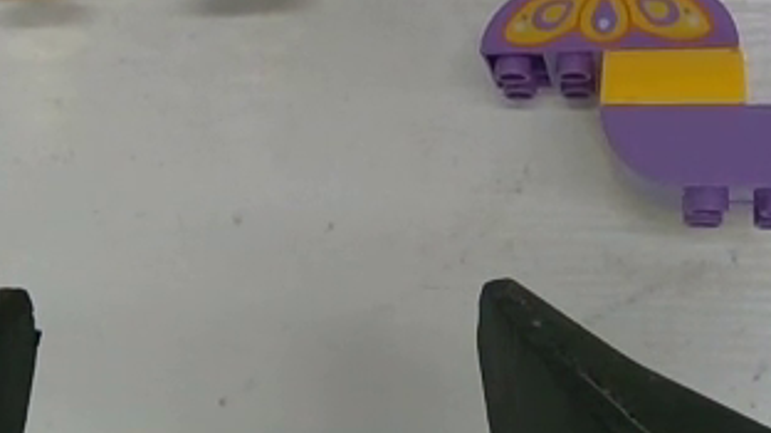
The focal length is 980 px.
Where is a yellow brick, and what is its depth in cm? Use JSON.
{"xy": [638, 77], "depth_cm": 22.9}
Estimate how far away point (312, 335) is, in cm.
32.4
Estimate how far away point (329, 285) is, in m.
0.321
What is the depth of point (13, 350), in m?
0.138
